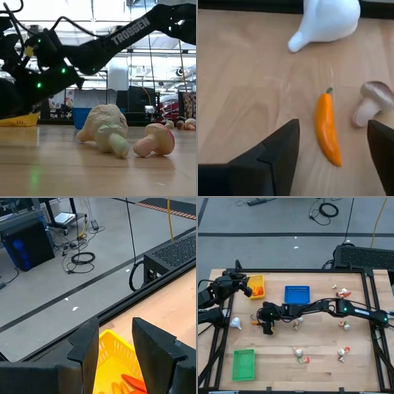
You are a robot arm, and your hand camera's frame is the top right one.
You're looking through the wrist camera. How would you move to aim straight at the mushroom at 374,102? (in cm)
right by 3.1 cm, then up by 0.6 cm
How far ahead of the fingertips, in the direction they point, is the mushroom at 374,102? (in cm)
~2.7 cm
